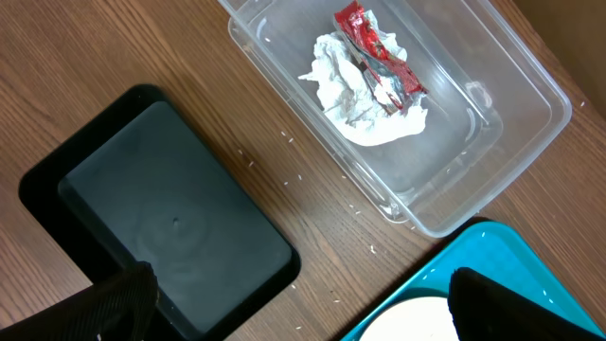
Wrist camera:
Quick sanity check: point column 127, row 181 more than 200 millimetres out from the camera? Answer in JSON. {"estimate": true}
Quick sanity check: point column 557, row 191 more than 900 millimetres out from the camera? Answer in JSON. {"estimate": false}
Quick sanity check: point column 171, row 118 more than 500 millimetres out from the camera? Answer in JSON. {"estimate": false}
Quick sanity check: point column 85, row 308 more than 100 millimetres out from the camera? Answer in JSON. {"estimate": false}
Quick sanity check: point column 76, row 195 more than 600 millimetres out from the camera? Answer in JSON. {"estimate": false}
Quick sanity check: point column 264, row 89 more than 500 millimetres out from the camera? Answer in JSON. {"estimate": false}
